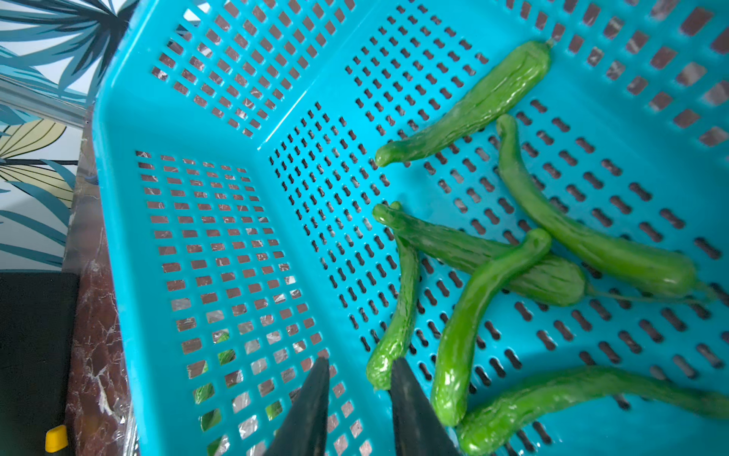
Of point (172, 36) and point (90, 148), which lies nearer to the camera?
A) point (172, 36)
B) point (90, 148)
Answer: A) point (172, 36)
Of point (255, 114) and point (579, 203), which lies nearer to the camera?
A) point (579, 203)
B) point (255, 114)
Answer: A) point (579, 203)
Of point (335, 427) and point (119, 127), which lies nearer to the camera?
A) point (119, 127)
B) point (335, 427)
Answer: B) point (335, 427)
